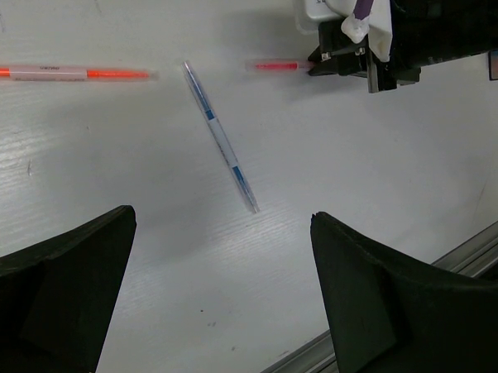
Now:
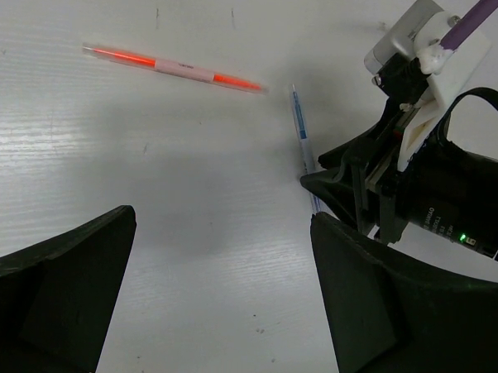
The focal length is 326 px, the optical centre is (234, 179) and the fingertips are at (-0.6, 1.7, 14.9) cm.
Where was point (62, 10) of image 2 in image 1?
out of view
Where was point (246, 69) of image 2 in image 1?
[125, 56]
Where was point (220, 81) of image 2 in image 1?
[97, 76]
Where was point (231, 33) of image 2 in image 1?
[97, 19]
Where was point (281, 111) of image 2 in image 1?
[179, 94]
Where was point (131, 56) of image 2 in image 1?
out of view
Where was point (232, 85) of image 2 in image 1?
[113, 78]
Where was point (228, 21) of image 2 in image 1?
[91, 6]
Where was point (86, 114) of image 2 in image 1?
out of view
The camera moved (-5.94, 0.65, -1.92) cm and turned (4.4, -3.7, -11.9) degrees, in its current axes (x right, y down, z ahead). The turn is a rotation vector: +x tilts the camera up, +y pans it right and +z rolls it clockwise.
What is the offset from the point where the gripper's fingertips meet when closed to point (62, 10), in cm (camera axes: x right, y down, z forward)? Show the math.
In image 1: out of view, so can't triangulate
Depth by eye ≈ 22.9 cm
Right of the camera ≈ -12.2 cm
Down from the camera ≈ -12.1 cm
Offset = (right, down, depth) - fingertips = (-12.2, -12.1, 22.9) - (-0.6, 1.7, 14.9) = (-11.6, -13.8, 8.0) cm
Is that point where the fingertips would close? no
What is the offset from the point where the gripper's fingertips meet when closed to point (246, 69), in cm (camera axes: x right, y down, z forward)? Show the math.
In image 1: (125, 56)
Lens distortion: small
With the camera's turn undone = (125, 56) rotated by (-4.4, 3.7, 11.9) degrees = (174, 69)
Shift in x = 174 - 246 = -72 px
Pixels from centre = 174 - 234 = -60 px
Depth = (focal length · move right - pixels from centre · move ahead) / shift = (326 · (-5.94) - (-60) · (-1.92)) / (-72) = (-1936.44 - 115.2) / (-72) = -2051.64 / (-72) = 28.5 cm
Right of the camera ≈ 1.1 cm
Down from the camera ≈ -9.8 cm
Offset = (right, down, depth) - fingertips = (1.1, -9.8, 28.5) - (-0.6, 1.7, 14.9) = (1.7, -11.5, 13.6) cm
Is that point where the fingertips would close? no
